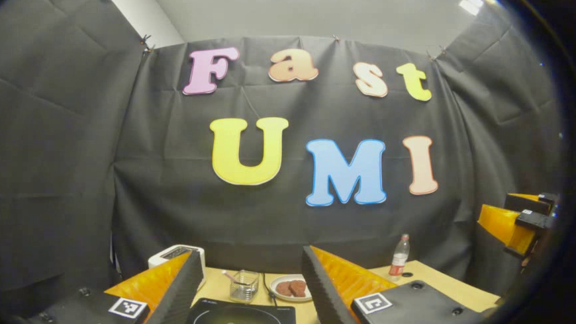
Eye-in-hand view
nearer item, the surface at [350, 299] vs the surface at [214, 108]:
the surface at [350, 299]
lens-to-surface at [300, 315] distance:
500 mm
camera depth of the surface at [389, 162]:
950 mm
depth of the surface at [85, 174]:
607 mm
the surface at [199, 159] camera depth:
898 mm
